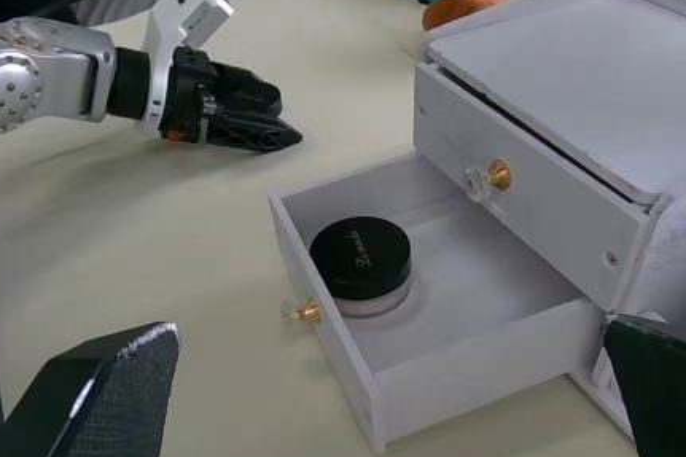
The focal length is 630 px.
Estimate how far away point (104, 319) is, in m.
0.358
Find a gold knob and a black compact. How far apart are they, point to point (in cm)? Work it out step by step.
Gold knob: at (498, 169), depth ≈ 28.1 cm
Black compact: at (360, 255), depth ≈ 33.1 cm
Difference across the image ≈ 7.0 cm
Depth difference = 33.1 - 28.1 = 5.0 cm
Distance = √(difference across the image² + depth difference²) = √(7.0² + 5.0²) = 8.6 cm
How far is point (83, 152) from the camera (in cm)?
49.2
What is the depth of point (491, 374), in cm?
28.3
